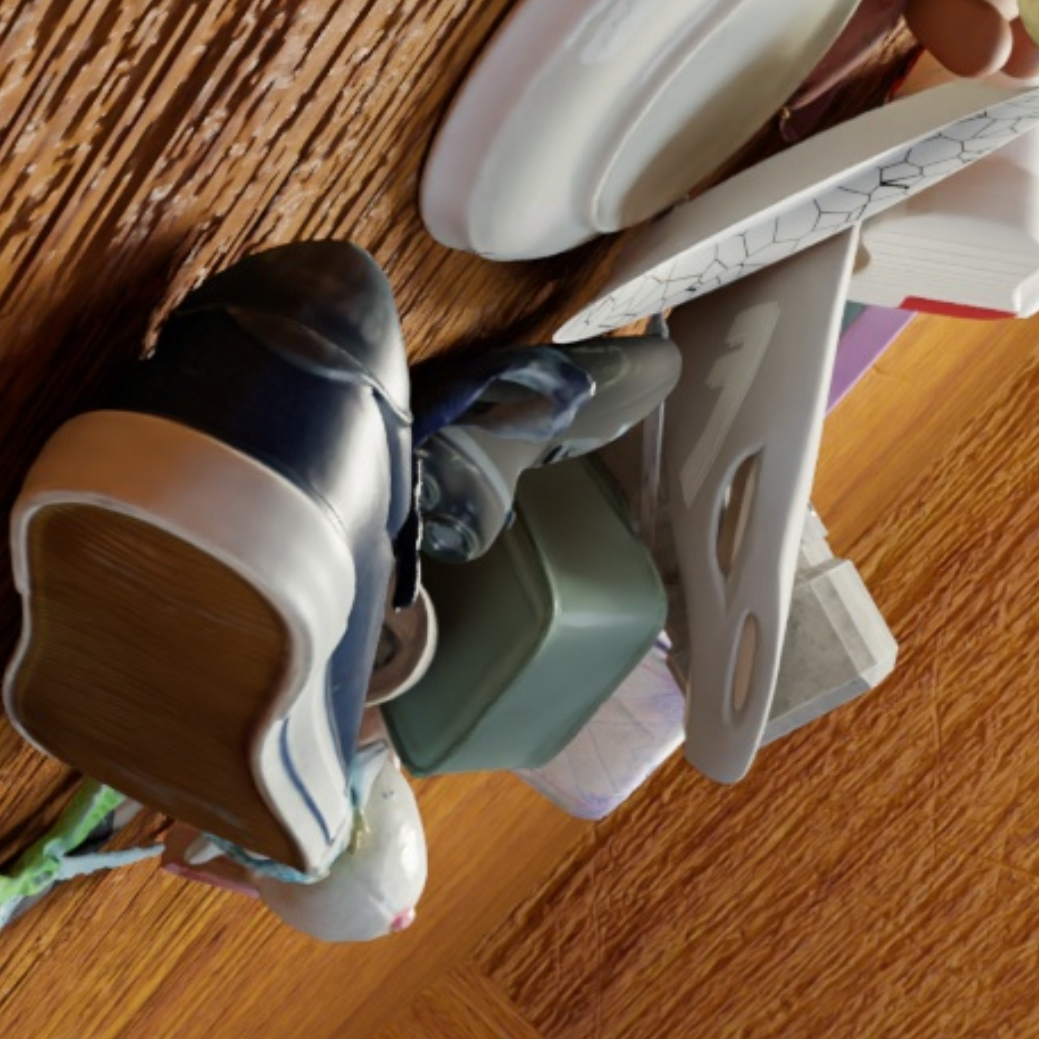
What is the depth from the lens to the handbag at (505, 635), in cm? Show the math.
Edges: (395, 750), (636, 532)
Actual size across the view ≈ 13.0 cm
Size in the image = sqrt((636 - 395)^2 + (750 - 532)^2) = 325 px
Focal length ≈ 2090 px
Depth = focal length * actual size / size in the image = 2090 * 13.0 / 325 = 83.6 cm
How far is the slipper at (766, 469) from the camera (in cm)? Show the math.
Edges: (803, 243), (713, 781)
Actual size across the view ≈ 22.0 cm
Size in the image = sqrt((803 - 713)^2 + (781 - 243)^2) = 545 px
Depth = focal length * actual size / size in the image = 2090 * 22.0 / 545 = 84.4 cm
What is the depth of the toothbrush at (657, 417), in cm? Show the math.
Edges: (666, 210), (662, 574)
Actual size across the view ≈ 13.7 cm
Size in the image = sqrt((666 - 662)^2 + (574 - 210)^2) = 364 px
Depth = focal length * actual size / size in the image = 2090 * 13.7 / 364 = 78.7 cm
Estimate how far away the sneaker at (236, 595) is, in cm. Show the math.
Edges: (292, 241), (292, 868)
Actual size across the view ≈ 17.6 cm
Size in the image = 868 - 241 = 627 px
Depth = focal length * actual size / size in the image = 2090 * 17.6 / 627 = 58.7 cm
